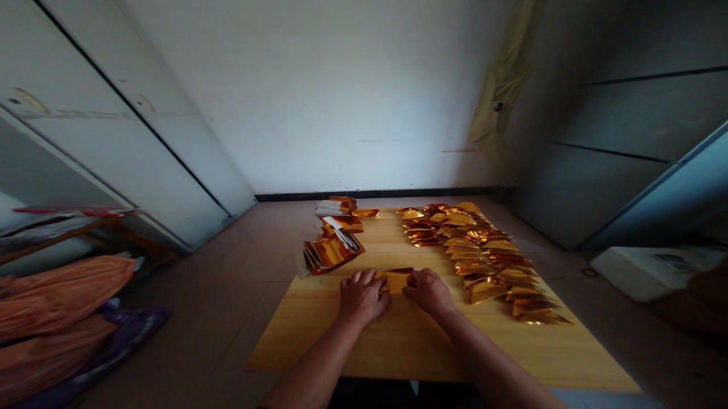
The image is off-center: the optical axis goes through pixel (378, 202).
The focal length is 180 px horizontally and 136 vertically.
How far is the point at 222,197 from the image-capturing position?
150.1cm

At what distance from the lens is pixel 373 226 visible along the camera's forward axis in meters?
0.649

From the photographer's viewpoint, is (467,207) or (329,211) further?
(467,207)

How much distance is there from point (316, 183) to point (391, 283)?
4.890 ft

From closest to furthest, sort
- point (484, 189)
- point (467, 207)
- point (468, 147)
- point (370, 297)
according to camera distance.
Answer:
1. point (370, 297)
2. point (467, 207)
3. point (468, 147)
4. point (484, 189)

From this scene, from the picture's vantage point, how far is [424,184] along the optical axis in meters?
1.706

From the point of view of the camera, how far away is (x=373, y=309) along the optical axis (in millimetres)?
346

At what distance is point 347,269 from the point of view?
1.557ft

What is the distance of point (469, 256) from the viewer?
19.20 inches

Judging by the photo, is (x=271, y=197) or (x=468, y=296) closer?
(x=468, y=296)

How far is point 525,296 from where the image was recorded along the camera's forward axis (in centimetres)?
38.0

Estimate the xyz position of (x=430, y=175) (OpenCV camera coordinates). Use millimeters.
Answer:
(474, -325, 1622)

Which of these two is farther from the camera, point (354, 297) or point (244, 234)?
point (244, 234)

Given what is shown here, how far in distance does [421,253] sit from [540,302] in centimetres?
26.5

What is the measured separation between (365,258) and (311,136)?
4.609ft

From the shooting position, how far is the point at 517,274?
427 mm

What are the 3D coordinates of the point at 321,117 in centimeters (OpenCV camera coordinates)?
(-43.5, -86.2, 137.4)

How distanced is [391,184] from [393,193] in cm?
25.6

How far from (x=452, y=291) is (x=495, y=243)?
0.226 m

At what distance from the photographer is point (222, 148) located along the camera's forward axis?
1.434 m

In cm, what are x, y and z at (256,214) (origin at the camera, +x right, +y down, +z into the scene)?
(-123.9, 16.9, 183.3)

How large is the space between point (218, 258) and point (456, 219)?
65.90 inches

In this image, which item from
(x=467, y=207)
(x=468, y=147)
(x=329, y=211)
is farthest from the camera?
(x=468, y=147)
